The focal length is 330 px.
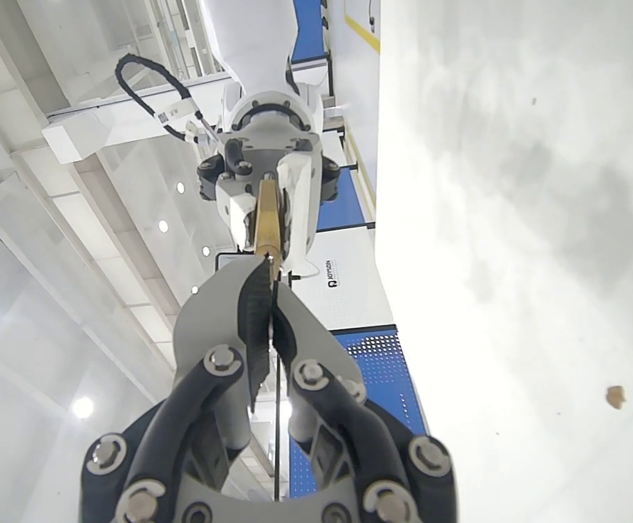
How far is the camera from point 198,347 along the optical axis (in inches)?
3.67

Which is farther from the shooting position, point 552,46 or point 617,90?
point 552,46

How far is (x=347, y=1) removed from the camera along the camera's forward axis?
400.9cm

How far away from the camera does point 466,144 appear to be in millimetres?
319

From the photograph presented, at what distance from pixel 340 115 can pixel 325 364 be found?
5886 mm

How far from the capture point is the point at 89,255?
3585 millimetres

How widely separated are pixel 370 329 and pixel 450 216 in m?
2.553

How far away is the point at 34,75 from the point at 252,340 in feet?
15.021

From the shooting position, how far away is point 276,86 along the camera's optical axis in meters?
0.299

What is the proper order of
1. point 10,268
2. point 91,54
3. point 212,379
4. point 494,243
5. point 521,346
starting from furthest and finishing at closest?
point 91,54 → point 10,268 → point 494,243 → point 521,346 → point 212,379

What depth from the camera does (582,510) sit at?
0.621 ft

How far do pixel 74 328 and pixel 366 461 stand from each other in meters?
4.095

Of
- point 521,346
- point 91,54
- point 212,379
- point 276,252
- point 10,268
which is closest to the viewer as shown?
point 212,379

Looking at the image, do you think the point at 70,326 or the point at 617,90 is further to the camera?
the point at 70,326

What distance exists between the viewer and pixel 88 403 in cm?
318.4

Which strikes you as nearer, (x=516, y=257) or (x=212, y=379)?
(x=212, y=379)

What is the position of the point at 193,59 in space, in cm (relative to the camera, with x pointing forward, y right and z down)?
(498.8, -185.8, -307.7)

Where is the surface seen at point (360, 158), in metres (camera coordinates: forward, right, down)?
(4.517, 0.564, -1.346)

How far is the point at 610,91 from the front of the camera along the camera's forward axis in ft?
0.540

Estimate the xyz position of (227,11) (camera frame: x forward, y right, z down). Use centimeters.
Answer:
(28.4, -7.6, -21.4)

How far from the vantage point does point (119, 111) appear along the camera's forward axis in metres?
3.385

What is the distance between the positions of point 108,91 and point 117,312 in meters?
2.914

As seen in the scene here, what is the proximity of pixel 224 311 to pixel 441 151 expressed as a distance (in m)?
0.345
